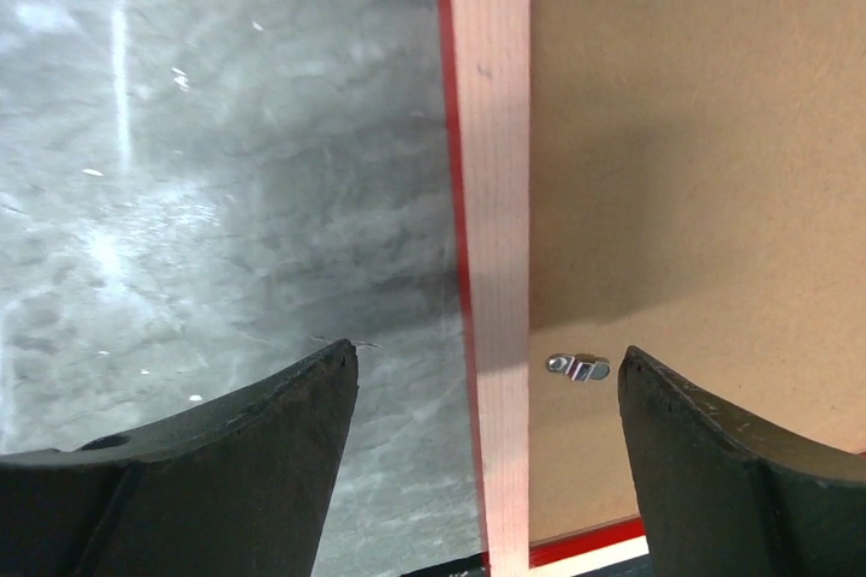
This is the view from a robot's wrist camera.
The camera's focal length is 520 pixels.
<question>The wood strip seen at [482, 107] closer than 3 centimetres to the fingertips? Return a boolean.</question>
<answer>false</answer>
